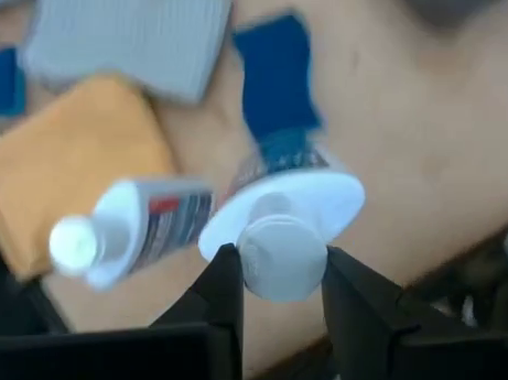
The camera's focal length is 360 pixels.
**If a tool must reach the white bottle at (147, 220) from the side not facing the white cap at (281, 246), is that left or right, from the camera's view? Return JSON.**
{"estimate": "left"}

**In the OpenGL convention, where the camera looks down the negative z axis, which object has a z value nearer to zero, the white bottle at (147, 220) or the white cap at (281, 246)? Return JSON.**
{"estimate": "the white cap"}

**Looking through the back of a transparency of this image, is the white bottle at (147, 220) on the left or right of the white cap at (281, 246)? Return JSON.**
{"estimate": "right"}

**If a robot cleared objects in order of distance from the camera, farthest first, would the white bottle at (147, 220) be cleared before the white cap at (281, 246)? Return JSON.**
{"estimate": "yes"}

